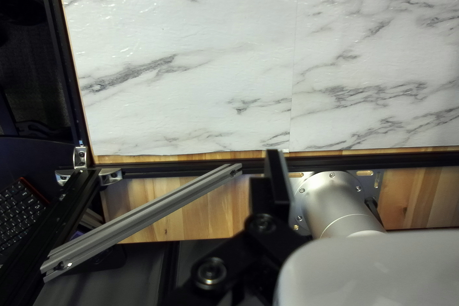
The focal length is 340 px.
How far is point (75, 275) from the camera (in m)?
0.97
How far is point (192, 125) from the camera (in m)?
0.52
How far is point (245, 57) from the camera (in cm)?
48.2
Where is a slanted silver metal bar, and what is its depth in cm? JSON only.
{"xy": [84, 246], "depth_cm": 37.0}
